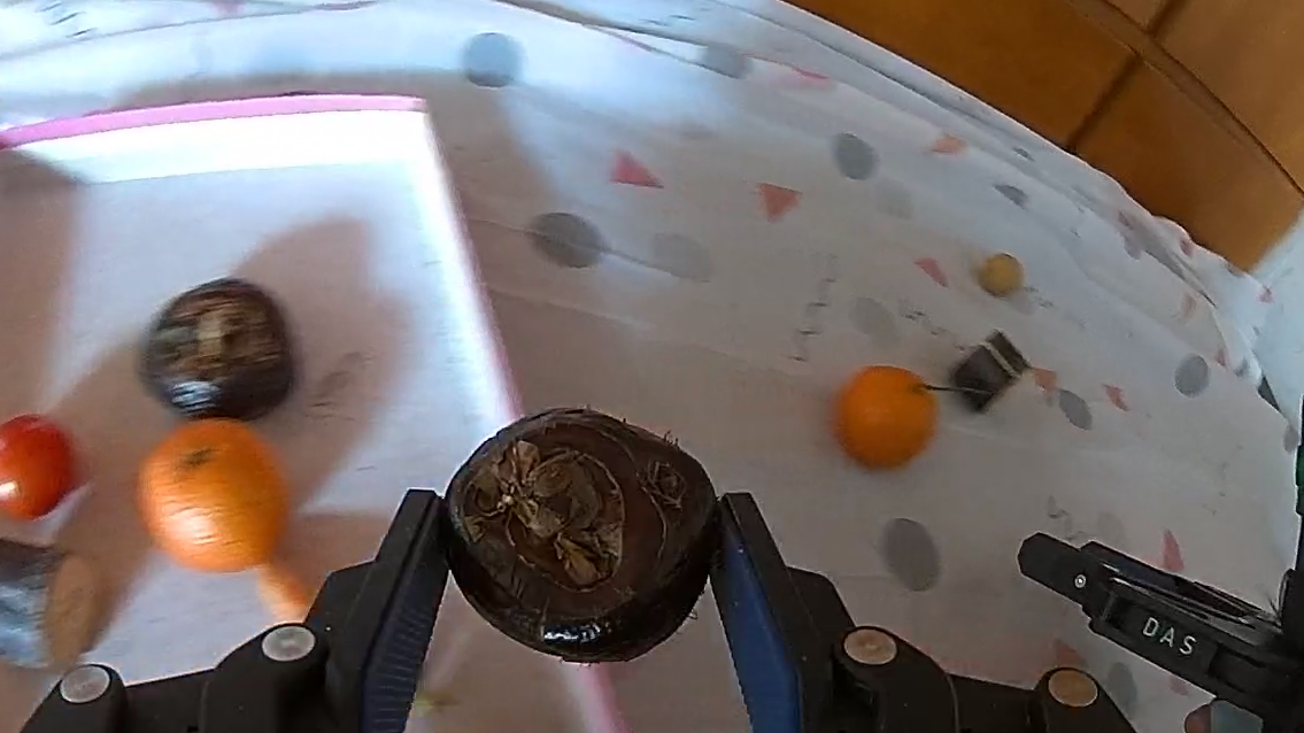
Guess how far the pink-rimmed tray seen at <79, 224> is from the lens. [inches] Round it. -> Looks like 9 in.
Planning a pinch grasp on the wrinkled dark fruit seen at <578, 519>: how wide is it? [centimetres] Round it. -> Something like 4 cm.
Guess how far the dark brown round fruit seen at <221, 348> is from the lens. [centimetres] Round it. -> 18 cm or so.
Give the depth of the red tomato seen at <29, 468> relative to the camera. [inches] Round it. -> Around 6 in.
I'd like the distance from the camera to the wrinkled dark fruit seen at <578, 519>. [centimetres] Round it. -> 11 cm from the camera.
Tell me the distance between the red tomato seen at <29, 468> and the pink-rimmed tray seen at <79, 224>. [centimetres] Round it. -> 11 cm or so.
